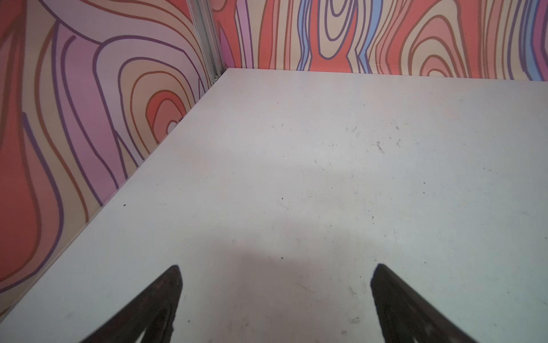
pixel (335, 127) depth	283 mm
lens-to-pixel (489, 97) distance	304 mm
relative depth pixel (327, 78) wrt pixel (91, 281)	210 mm
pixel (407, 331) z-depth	67 mm
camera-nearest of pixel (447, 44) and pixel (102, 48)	Pixel (102, 48)
